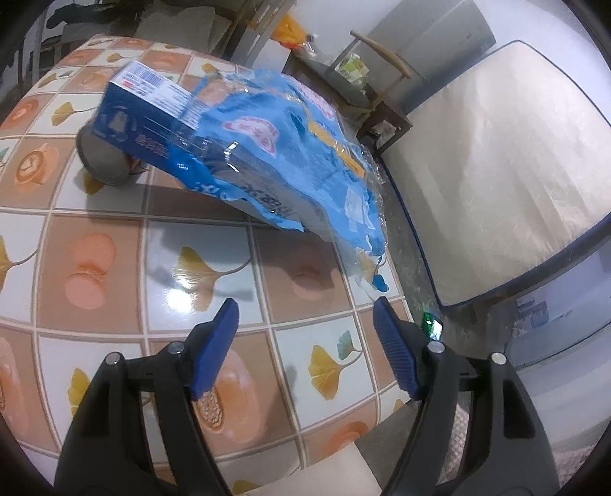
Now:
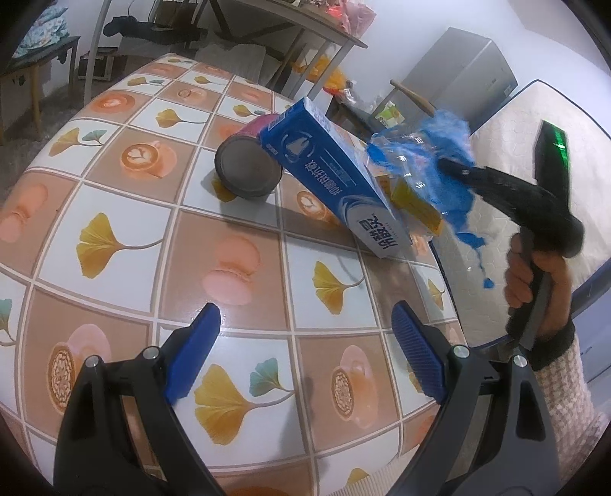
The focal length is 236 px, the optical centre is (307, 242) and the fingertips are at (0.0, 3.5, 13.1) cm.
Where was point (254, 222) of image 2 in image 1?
[117, 211]
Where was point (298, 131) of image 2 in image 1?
[113, 107]
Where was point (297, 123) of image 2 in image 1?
[109, 99]
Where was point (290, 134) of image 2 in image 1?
[107, 113]
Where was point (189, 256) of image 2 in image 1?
[55, 263]
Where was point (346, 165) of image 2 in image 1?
[177, 129]
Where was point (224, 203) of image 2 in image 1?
[91, 196]
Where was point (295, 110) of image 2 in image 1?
[106, 84]
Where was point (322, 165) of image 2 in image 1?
[153, 136]
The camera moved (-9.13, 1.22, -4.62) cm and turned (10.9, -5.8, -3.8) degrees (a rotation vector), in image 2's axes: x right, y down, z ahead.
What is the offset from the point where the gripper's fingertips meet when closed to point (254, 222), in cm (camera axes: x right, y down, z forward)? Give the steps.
Match in image 1: (117, 211)
Lens distortion: too large to triangulate
Depth by eye ≈ 20.9 cm
Right of the camera = (x − centre x) × depth ÷ focal length = (254 − 307) × 20.9 ÷ 236 = -4.7 cm
Down from the camera = (y − centre y) × depth ÷ focal length = (222 − 242) × 20.9 ÷ 236 = -1.8 cm
Offset = (right, down, depth) − fingertips = (-4.7, -1.8, 20.9) − (0.0, 3.5, 13.1) = (-4.7, -5.3, 7.8) cm
Would closing now pinch that exact spot? no
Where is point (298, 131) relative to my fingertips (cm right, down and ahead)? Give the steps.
Match in image 1: (113, 107)
Lens distortion: too large to triangulate
Depth by eye ≈ 15.6 cm
Right of the camera ≈ -0.6 cm
Down from the camera ≈ -8.0 cm
Offset = (right, down, depth) − fingertips = (-0.6, -8.0, 15.6) − (0.0, 3.5, 13.1) = (-0.6, -11.5, 2.5) cm
Would closing now pinch that exact spot? no
